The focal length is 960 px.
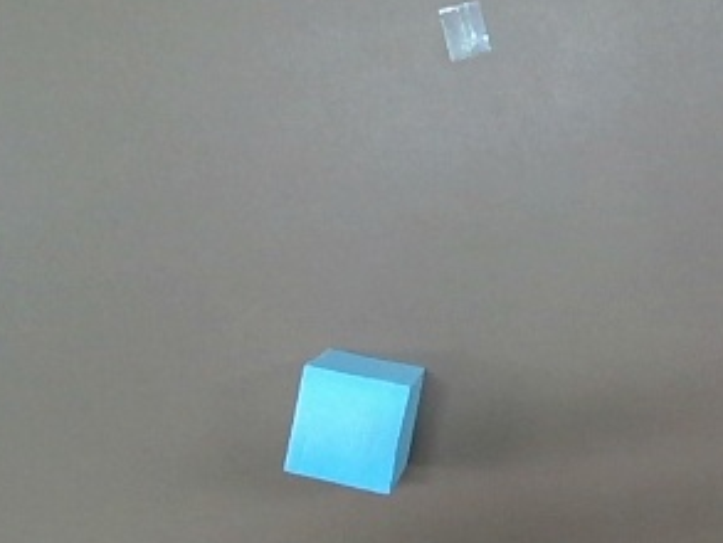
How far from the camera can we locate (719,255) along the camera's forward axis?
531 mm

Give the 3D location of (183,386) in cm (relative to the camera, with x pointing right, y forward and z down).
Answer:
(-10.5, 60.2, 7.0)

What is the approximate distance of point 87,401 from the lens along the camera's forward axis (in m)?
0.614

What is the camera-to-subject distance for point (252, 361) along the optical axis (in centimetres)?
59.2

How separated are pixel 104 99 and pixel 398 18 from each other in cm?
17.8

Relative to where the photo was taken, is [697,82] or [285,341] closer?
[697,82]

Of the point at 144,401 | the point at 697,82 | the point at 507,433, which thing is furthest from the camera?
the point at 144,401

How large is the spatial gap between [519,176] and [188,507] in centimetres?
28.7

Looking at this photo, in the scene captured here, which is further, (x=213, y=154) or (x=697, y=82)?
(x=213, y=154)

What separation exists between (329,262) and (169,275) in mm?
97

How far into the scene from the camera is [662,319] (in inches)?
21.34

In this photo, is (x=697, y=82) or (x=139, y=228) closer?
(x=697, y=82)

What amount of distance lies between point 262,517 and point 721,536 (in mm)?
281

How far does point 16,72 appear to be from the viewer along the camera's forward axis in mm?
599

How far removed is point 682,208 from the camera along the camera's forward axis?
533mm

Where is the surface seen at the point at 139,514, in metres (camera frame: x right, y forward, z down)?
(-0.134, 0.617, 0.151)

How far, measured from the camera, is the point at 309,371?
20.85 inches

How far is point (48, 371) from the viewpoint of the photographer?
0.617 meters

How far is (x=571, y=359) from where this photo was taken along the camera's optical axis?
555 millimetres

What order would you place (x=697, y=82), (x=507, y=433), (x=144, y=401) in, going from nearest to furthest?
1. (x=697, y=82)
2. (x=507, y=433)
3. (x=144, y=401)

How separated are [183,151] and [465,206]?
0.549 feet

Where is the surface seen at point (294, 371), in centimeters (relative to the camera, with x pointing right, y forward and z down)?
(-3.8, 58.8, 6.0)

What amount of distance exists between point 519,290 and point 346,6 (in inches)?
7.48
